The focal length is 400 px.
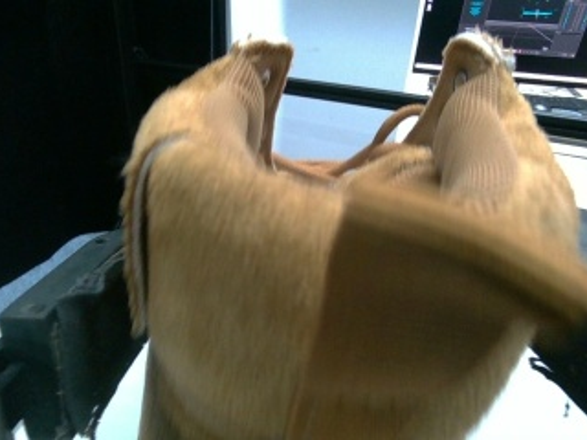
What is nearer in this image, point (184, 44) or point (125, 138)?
point (184, 44)

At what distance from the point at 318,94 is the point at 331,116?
0.583 meters

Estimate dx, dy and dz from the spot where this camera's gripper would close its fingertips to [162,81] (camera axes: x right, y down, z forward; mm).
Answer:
(-416, -437, 1120)

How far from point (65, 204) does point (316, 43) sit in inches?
40.78

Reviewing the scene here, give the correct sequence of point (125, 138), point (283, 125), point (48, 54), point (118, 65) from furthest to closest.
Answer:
1. point (283, 125)
2. point (125, 138)
3. point (118, 65)
4. point (48, 54)

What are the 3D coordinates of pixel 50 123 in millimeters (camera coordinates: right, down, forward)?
(-711, -282, 1152)

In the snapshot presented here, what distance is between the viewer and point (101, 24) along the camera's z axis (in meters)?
1.183

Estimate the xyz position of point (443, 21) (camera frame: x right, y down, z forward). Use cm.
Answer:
(48.9, -65.1, 130.1)

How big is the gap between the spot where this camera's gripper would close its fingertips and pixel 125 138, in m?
1.365

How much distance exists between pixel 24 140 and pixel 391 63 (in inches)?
46.92

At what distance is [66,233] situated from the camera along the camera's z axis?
4.297ft

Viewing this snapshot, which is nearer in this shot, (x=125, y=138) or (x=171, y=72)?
(x=171, y=72)

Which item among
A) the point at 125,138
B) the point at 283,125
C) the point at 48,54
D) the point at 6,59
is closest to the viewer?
the point at 6,59

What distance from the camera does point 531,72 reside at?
1298 mm

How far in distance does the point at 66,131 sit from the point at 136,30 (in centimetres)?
37.8

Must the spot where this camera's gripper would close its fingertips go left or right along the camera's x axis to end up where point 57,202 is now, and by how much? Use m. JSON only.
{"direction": "left", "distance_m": 0.752}

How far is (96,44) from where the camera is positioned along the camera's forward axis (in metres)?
1.197

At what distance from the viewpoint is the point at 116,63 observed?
3.984 ft

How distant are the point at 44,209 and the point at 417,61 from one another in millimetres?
1312

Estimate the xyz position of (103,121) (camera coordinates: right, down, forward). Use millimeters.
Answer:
(-626, -324, 1303)

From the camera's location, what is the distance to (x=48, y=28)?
107.1cm

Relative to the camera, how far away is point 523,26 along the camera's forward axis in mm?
1248

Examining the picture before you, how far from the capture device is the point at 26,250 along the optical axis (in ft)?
3.900

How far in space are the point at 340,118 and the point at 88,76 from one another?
89.1 centimetres

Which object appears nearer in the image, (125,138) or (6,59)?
(6,59)

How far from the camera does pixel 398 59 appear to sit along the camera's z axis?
4.604ft
